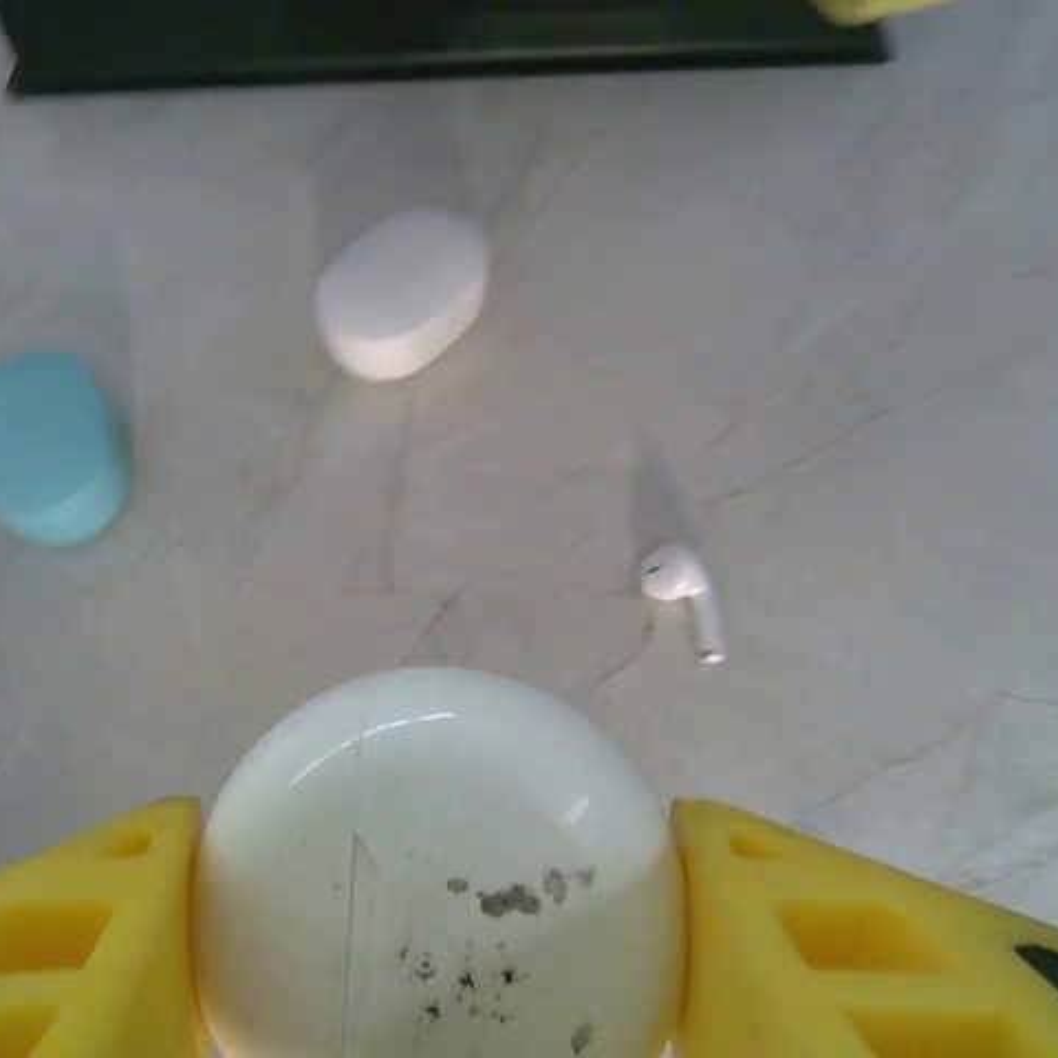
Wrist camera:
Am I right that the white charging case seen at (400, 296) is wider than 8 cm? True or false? false
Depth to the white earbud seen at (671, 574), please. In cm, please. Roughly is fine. About 23 cm from the camera.
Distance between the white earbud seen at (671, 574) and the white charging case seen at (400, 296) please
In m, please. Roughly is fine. approx 0.11 m
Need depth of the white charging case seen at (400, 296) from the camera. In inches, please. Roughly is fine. That's 10 in.
